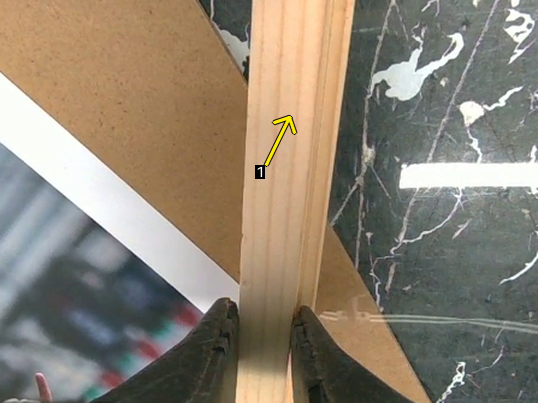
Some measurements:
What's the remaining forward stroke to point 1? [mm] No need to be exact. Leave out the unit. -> 12
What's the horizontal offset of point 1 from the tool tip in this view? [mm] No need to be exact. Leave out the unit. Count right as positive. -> +6
